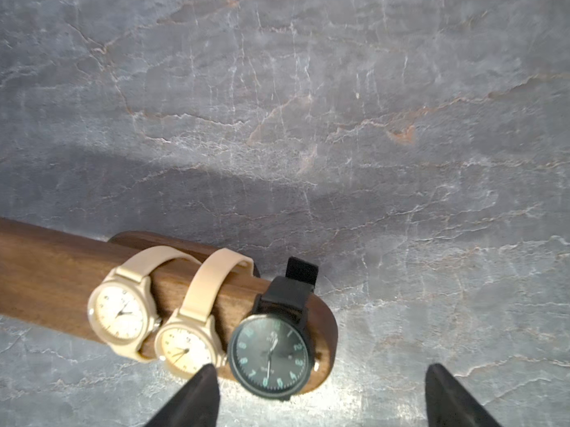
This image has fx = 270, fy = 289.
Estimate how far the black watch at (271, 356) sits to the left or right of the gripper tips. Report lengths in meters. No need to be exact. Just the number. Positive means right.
-0.02

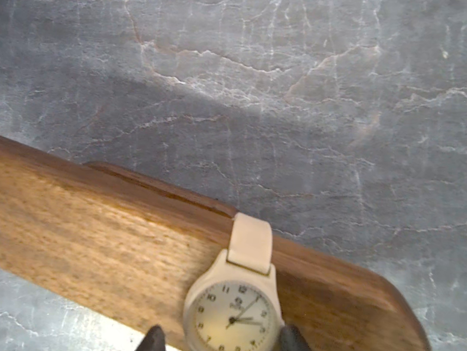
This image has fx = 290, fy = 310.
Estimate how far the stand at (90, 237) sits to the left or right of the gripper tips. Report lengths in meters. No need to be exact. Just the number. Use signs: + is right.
-0.05

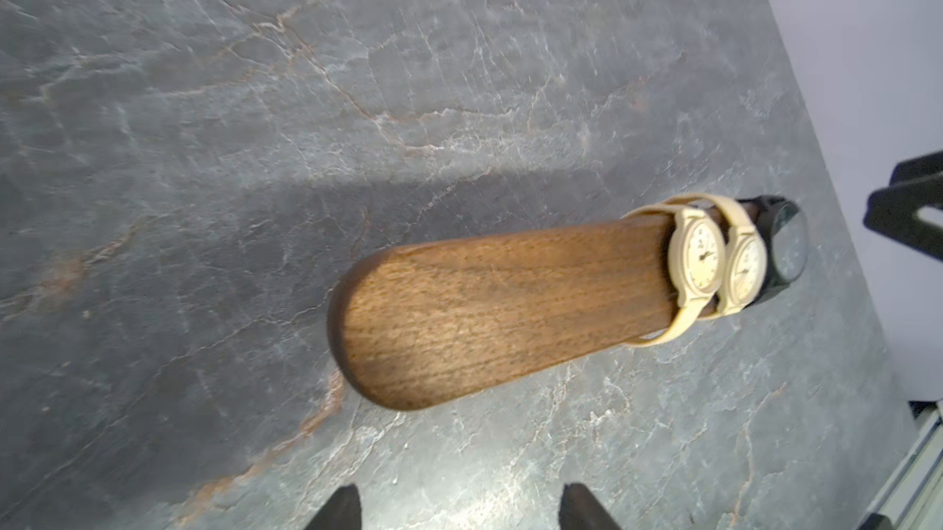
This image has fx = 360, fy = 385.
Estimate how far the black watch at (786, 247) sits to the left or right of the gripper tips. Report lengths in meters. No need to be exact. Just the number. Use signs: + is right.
0.17

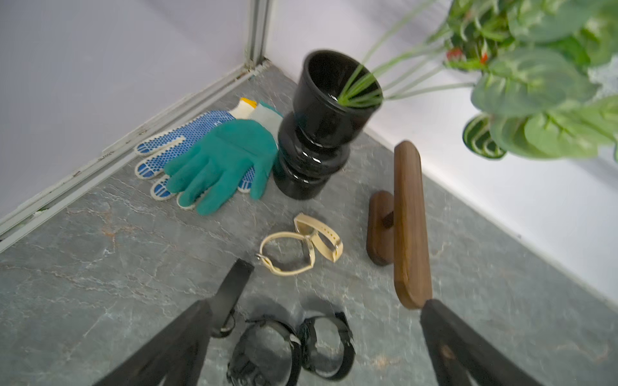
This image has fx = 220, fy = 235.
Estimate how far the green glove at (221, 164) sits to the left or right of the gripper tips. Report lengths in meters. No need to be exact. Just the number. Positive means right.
-0.13

